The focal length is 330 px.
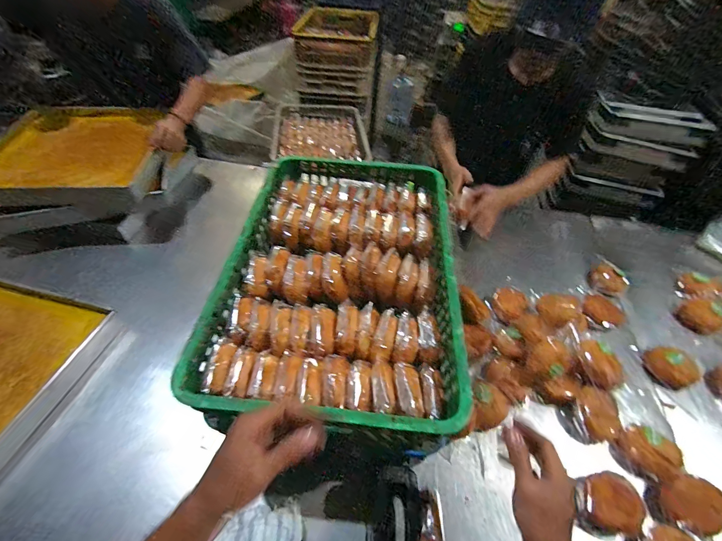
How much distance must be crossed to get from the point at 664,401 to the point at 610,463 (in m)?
0.234

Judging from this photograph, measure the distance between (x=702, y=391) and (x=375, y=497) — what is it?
0.741 meters

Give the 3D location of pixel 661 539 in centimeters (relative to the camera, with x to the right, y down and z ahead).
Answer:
(49.5, 44.3, 54.1)

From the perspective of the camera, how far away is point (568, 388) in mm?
676

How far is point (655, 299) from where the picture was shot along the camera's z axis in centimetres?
91.0

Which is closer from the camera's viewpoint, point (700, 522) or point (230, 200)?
point (700, 522)

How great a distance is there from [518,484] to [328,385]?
0.274 metres

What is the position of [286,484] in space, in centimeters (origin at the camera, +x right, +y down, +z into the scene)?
(-13.4, 38.2, 58.6)

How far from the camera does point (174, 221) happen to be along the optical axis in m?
1.055

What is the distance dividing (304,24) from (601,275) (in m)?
1.833

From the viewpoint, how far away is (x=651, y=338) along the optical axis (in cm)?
81.6

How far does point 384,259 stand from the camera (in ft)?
2.123

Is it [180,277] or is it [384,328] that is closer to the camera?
[384,328]

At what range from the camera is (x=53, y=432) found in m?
0.643

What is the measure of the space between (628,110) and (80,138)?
185.2 centimetres

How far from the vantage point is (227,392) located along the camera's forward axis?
490mm

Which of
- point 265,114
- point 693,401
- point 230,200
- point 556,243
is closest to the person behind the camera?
point 693,401

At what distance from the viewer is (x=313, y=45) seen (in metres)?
1.772

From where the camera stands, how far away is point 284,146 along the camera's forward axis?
1.376 meters

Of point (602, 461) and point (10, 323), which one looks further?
point (10, 323)

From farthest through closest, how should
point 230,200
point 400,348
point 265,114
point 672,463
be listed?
1. point 265,114
2. point 230,200
3. point 672,463
4. point 400,348

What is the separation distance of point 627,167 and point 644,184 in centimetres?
8.7

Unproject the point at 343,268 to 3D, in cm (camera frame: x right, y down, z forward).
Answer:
(-3.6, -0.4, 66.3)
